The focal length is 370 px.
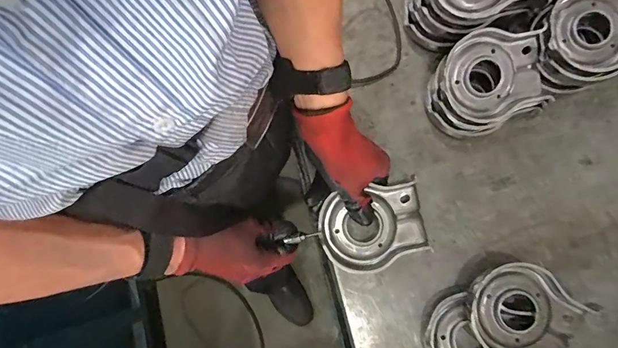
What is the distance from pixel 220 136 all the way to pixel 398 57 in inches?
12.15

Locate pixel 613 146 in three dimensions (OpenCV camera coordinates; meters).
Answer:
(0.384, -0.035, 0.470)

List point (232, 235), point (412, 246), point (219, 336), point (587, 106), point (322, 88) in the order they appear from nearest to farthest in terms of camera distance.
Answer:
point (322, 88) → point (232, 235) → point (412, 246) → point (587, 106) → point (219, 336)

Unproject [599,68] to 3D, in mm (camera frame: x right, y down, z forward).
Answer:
(328, -119, 421)

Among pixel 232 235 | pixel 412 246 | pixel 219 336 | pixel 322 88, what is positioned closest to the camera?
pixel 322 88

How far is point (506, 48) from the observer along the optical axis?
443mm

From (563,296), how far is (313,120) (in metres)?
0.33

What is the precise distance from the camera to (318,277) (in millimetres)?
1171

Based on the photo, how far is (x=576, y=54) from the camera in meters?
0.44

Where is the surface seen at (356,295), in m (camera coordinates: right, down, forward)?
(0.056, 0.143, 0.439)

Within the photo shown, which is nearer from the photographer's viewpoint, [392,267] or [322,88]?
[322,88]

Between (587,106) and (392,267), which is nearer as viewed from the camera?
(392,267)

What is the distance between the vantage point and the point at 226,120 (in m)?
0.28

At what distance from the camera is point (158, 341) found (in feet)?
3.52

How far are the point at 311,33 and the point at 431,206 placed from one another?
264 mm

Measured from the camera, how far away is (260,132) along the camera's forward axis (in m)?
0.35

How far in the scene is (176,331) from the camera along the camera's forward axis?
1.12m

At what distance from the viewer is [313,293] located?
116.6 cm

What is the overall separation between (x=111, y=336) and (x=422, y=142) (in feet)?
2.88

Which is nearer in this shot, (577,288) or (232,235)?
(232,235)

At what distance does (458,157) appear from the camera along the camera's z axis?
470mm

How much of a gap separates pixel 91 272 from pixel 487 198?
0.43 m

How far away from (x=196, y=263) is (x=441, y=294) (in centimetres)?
28.0
